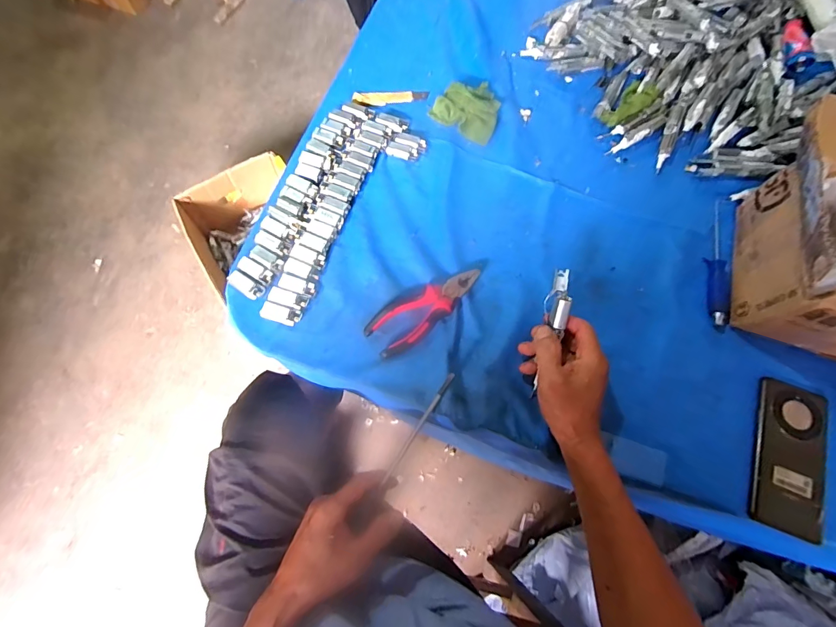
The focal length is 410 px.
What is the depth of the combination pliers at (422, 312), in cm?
49.6
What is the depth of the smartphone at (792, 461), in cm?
46.0
